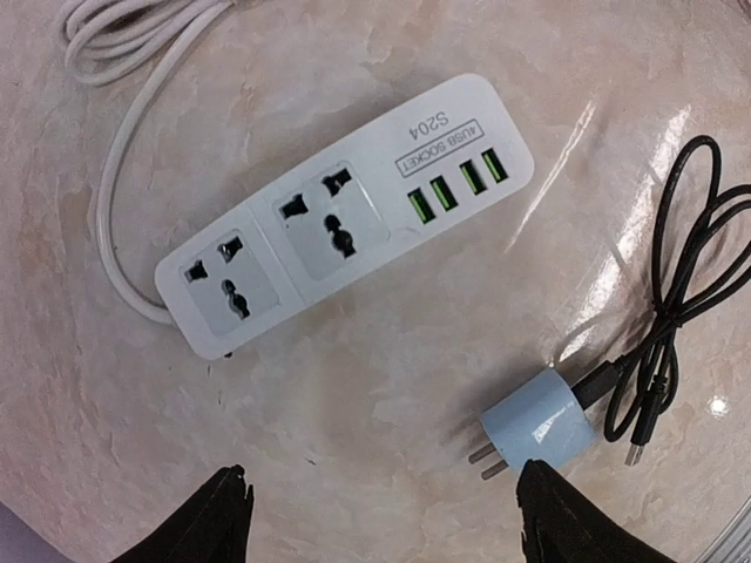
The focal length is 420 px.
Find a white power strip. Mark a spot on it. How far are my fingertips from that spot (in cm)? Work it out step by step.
Where the fingertips would meet: at (381, 487), depth ≈ 9.4 cm
White power strip: at (447, 153), depth ≈ 14.4 cm
Forward = object depth - fingertip depth = 14.4 - 9.4 = 5.0 cm
Right of the fingertips ≈ 2.5 cm
Down from the fingertips ≈ -9.8 cm
Distance = √(forward² + right² + down²) = √(5.0² + 2.5² + (-9.8)²) = 11.3 cm
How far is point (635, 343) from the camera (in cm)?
18.4
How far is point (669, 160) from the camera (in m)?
0.165
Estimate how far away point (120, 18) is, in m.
0.165
